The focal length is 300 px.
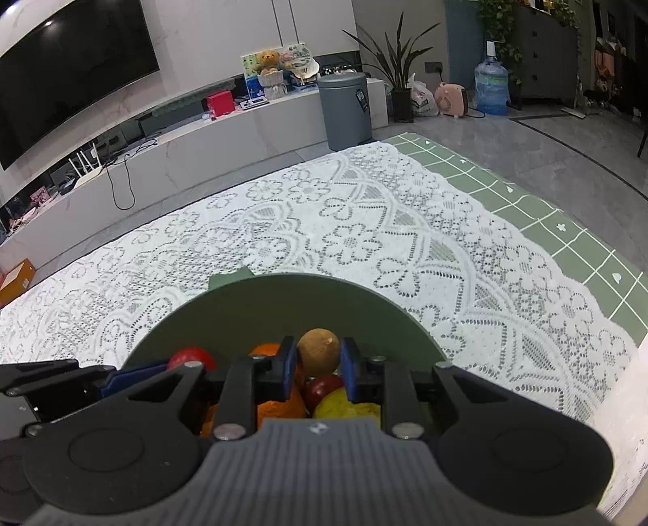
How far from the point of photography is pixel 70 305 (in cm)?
34.7

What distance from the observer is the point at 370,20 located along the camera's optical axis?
140.9 cm

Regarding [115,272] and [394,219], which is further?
[115,272]

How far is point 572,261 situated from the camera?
25.1 centimetres

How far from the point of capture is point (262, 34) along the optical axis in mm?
1328

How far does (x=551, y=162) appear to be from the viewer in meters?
1.199

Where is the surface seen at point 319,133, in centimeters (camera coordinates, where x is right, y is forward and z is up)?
(0.4, 160.2, 78.7)

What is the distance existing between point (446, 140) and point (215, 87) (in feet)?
4.494

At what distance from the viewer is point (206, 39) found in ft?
4.050

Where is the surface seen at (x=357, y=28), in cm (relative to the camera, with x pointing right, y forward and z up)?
(24.4, 144.5, 154.2)

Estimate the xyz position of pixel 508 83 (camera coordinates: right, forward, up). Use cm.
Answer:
(139.7, 159.4, 139.5)

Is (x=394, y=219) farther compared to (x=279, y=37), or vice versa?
(x=279, y=37)

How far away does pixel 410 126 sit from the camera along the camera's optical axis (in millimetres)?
1668

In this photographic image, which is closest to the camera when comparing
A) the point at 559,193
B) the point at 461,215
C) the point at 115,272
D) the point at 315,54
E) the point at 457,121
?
the point at 461,215

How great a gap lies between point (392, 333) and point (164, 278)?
11.72 inches

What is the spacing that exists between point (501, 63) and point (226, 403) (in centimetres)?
261.5

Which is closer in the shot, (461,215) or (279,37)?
(461,215)

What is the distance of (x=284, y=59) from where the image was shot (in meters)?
1.435

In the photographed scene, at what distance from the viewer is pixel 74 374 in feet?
0.370

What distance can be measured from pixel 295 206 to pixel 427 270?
0.666 ft

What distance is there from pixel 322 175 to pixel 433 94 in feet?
6.262

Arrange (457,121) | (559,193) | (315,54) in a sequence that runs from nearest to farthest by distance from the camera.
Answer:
(559,193), (315,54), (457,121)

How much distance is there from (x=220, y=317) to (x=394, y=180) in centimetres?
32.5
